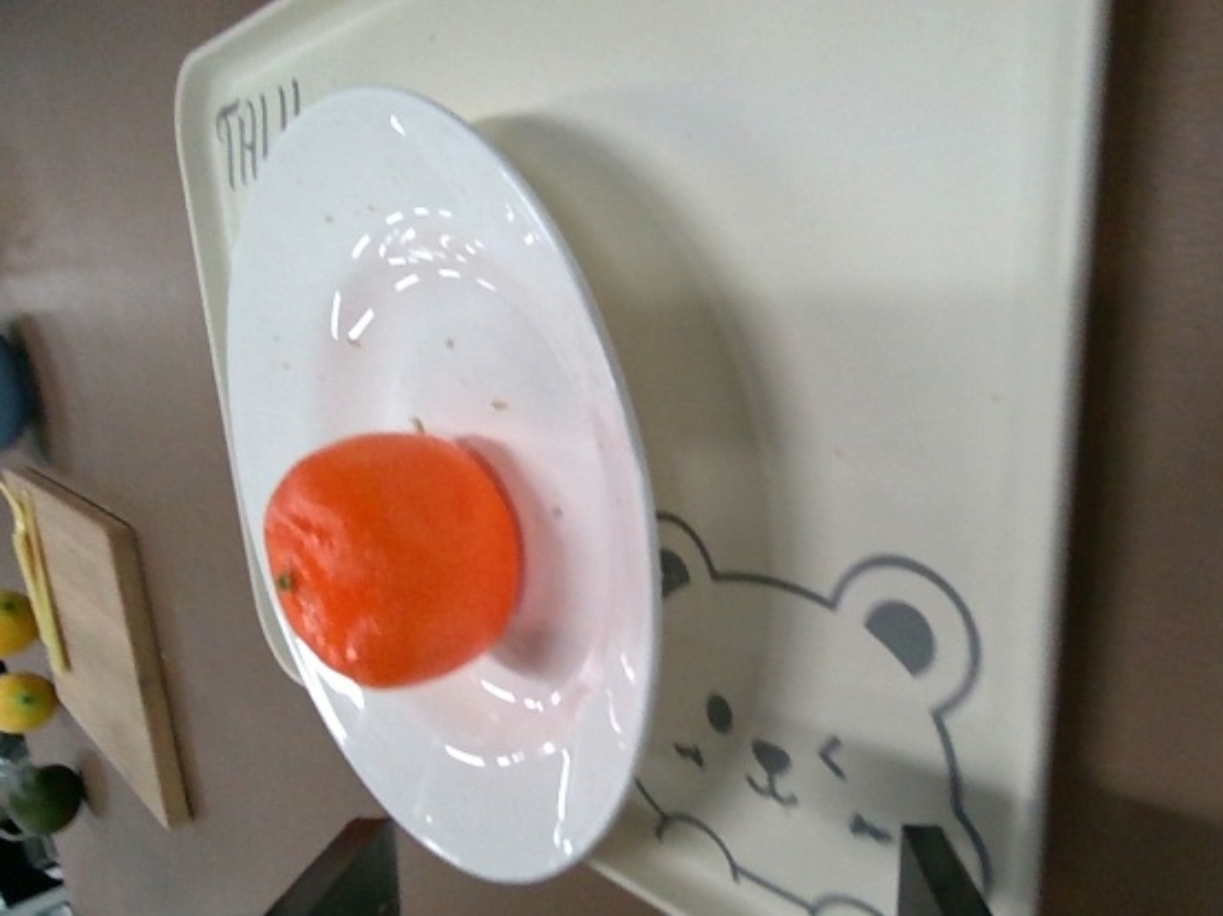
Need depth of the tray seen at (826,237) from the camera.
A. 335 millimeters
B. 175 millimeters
B
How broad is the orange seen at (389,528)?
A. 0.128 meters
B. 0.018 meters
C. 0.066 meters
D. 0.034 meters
C
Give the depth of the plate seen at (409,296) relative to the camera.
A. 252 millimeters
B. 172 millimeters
A
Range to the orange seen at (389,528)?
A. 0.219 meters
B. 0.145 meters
A
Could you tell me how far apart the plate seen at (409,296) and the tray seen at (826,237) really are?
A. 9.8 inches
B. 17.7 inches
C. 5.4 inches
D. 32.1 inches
C
